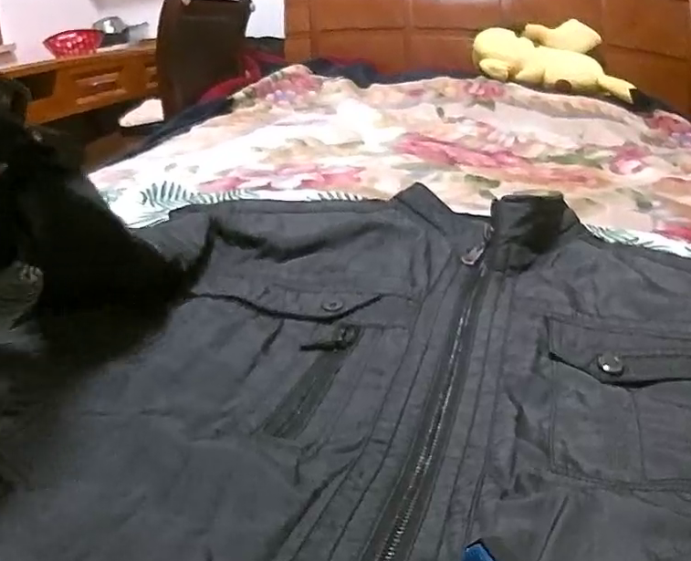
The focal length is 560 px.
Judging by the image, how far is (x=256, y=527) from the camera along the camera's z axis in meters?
0.178

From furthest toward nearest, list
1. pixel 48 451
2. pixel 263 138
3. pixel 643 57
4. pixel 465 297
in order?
pixel 643 57 → pixel 263 138 → pixel 465 297 → pixel 48 451

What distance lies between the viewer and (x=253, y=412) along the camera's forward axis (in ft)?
0.829

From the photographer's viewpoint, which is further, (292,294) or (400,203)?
(400,203)

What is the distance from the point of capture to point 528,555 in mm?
167

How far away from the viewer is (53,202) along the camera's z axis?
0.887 ft

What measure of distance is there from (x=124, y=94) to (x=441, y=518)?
1856mm

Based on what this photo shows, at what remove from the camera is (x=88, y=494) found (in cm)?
18.3

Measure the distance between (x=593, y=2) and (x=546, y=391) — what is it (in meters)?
1.760

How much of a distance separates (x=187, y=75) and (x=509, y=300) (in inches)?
48.01

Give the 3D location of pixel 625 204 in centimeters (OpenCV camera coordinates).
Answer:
(36.6, -10.9, 66.0)

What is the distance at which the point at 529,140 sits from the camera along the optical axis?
3.594ft

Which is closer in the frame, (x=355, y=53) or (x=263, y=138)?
(x=263, y=138)

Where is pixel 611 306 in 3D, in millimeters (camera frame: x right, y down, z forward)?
(182, 11, 352)

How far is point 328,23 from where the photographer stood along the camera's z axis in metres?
1.802

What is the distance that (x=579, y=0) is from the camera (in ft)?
5.087

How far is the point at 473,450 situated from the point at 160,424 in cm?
13.9

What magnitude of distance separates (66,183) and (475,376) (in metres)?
0.234

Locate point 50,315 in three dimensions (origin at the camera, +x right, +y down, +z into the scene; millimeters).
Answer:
(-191, 18, 330)

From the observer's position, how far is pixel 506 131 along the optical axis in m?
1.190

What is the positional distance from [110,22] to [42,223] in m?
2.182

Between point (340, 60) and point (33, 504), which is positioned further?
point (340, 60)

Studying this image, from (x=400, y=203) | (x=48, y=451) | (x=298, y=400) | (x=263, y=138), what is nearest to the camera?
(x=48, y=451)
